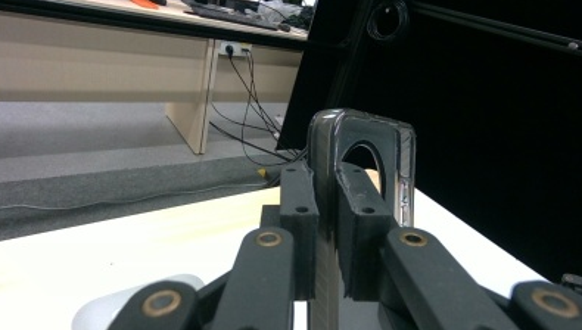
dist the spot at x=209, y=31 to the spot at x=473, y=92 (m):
0.919
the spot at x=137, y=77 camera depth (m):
1.463
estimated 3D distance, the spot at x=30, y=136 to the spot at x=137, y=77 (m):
0.709
